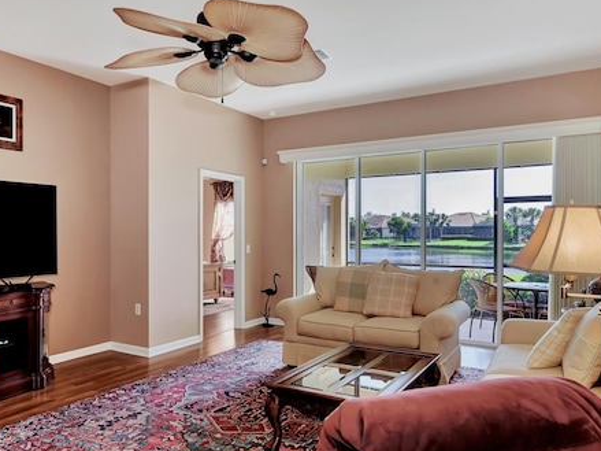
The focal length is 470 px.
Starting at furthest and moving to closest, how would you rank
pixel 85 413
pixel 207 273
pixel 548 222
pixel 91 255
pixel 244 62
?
pixel 207 273, pixel 91 255, pixel 85 413, pixel 244 62, pixel 548 222

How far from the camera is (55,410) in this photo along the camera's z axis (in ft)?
10.9

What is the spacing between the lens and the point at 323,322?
4254 millimetres

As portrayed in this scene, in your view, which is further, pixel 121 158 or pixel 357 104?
pixel 357 104

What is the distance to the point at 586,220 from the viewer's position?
1895 mm

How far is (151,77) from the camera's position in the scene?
4.89 metres

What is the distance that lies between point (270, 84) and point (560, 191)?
11.8ft

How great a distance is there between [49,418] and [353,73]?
13.7 feet

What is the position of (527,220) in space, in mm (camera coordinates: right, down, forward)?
(2459, -57, 5296)

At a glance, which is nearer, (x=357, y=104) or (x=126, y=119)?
(x=126, y=119)

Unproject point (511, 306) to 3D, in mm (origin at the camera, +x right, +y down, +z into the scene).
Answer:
(2317, 896, 5359)

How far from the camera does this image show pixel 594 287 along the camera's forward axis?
166 inches

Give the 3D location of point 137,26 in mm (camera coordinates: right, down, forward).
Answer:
(-784, -951, 2210)

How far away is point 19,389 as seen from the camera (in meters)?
3.67

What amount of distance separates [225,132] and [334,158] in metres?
1.50

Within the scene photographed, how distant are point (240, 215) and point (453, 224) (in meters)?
2.77

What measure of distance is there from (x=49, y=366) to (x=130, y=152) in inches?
91.3

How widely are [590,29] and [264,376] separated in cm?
401

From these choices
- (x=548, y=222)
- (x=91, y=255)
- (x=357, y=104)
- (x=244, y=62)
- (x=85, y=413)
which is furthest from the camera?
(x=357, y=104)

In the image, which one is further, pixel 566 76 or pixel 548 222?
pixel 566 76

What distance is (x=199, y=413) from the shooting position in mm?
3329

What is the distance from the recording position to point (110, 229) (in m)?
5.14

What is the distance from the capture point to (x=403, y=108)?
595 centimetres
